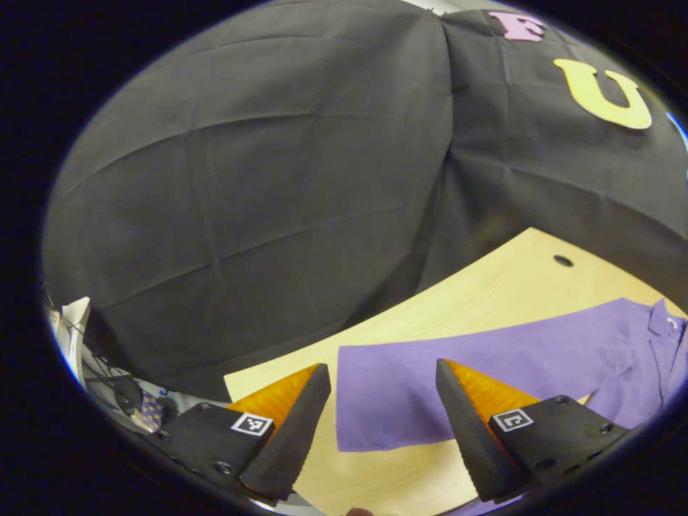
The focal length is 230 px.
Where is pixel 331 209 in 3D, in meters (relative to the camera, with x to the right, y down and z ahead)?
(-0.042, -0.170, 0.700)

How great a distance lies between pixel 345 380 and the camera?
0.764ft

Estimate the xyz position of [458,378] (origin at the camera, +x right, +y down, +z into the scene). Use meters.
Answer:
(0.063, 0.080, 0.104)

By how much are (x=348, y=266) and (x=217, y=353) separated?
0.62m

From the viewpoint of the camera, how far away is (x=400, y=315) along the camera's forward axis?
1.073 feet

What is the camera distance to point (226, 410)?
0.07 meters

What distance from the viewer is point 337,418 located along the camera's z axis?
0.18 m

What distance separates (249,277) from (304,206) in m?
0.29

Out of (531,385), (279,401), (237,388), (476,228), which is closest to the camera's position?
(279,401)

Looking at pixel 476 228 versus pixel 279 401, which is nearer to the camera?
pixel 279 401

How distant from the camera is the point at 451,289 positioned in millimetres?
365

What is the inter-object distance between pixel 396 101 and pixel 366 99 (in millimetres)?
132

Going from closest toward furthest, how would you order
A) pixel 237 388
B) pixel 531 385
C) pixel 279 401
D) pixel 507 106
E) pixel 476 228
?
1. pixel 279 401
2. pixel 531 385
3. pixel 237 388
4. pixel 507 106
5. pixel 476 228

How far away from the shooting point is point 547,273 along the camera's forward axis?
1.156ft

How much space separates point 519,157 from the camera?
543mm

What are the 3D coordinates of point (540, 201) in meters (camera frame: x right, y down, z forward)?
(0.645, -0.226, 0.534)

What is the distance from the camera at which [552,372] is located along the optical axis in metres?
0.16

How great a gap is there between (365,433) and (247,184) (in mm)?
625

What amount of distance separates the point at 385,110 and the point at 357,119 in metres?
0.12

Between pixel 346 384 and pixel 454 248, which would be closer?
pixel 346 384

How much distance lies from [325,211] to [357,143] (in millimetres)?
268

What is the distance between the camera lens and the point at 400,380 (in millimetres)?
222

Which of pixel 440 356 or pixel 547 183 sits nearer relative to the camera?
pixel 440 356
